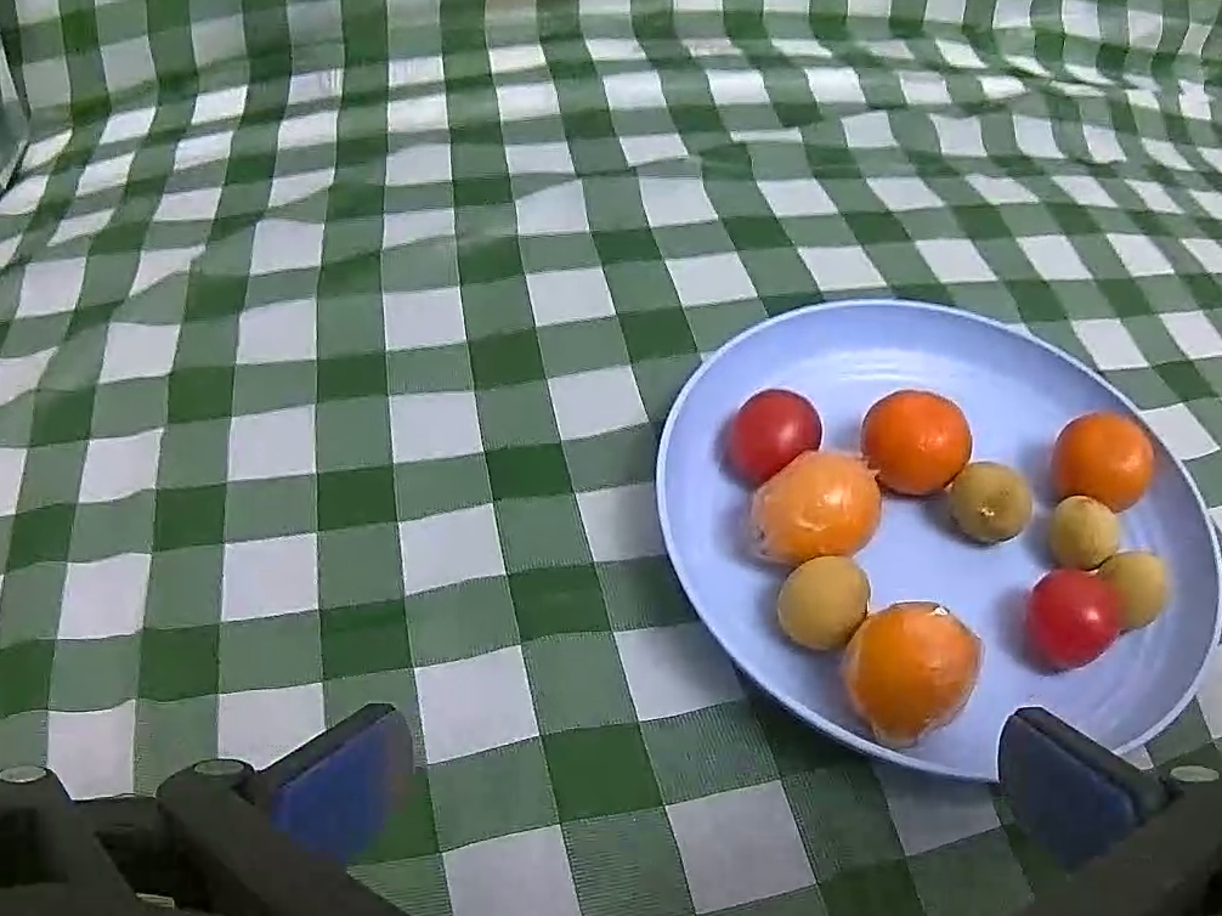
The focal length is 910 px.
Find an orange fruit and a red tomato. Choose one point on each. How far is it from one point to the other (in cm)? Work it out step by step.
Orange fruit: at (915, 439), depth ≈ 30.4 cm
Red tomato: at (773, 428), depth ≈ 30.2 cm
Gap in the image plane ≈ 4.9 cm
Depth gap = 30.4 - 30.2 = 0.2 cm
Distance = √(gap in the image plane² + depth gap²) = √(4.9² + 0.2²) = 4.9 cm
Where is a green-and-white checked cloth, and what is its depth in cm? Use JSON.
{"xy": [422, 66], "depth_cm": 48.7}
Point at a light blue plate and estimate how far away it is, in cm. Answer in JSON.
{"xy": [854, 351], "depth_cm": 35.2}
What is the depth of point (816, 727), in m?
0.238
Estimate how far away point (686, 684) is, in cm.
26.3
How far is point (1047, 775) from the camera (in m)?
0.113
